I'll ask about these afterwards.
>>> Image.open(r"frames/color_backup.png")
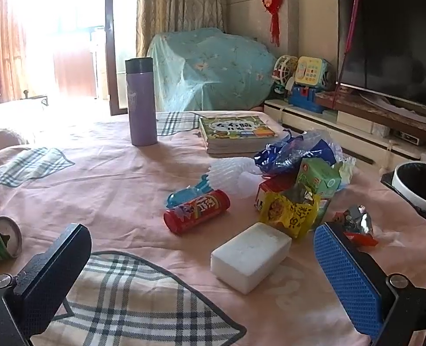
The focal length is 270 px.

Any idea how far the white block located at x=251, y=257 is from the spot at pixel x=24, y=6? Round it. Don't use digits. three hundred ninety-nine centimetres
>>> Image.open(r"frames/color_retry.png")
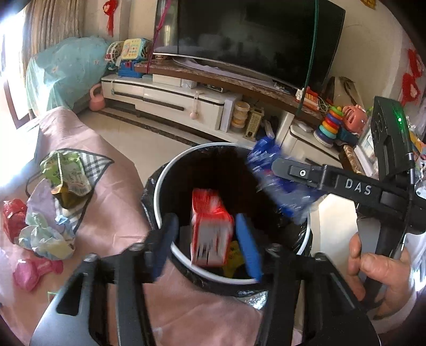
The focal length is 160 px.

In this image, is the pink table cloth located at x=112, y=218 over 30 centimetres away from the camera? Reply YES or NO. NO
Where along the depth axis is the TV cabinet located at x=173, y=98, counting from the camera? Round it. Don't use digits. ninety-seven centimetres
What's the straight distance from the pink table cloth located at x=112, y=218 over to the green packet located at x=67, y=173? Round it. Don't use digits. ten centimetres
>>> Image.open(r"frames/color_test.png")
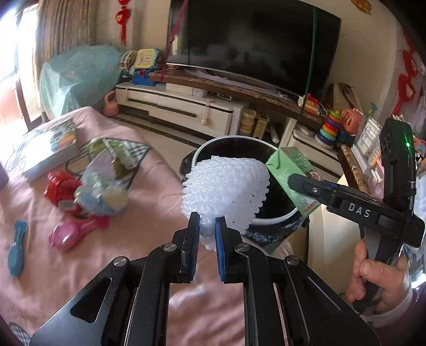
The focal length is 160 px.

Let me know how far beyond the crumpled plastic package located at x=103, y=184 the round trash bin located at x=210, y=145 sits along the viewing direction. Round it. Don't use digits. fourteen centimetres
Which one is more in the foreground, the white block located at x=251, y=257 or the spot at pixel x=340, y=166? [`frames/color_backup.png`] the white block located at x=251, y=257
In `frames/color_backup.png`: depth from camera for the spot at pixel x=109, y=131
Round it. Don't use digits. sixty-eight centimetres
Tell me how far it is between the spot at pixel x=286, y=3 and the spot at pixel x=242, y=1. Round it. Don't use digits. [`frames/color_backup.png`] seventy-four centimetres
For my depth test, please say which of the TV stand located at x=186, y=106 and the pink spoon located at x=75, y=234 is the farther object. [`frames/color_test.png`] the TV stand
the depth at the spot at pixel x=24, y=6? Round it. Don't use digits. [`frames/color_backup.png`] two hundred thirty-nine centimetres
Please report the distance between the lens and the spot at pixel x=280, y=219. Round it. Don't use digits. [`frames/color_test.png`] twenty centimetres
